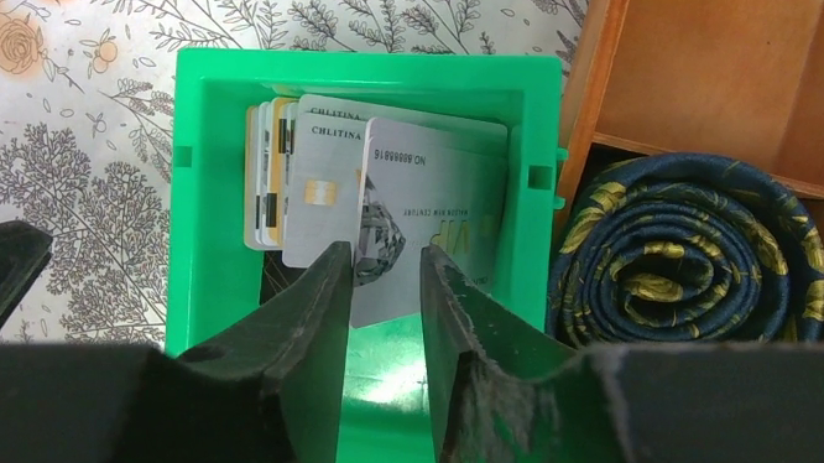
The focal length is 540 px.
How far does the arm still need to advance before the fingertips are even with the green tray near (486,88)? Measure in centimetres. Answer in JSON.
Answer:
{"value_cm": 4.0}
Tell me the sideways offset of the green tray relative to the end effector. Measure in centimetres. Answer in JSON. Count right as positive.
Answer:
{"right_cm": 2.9}
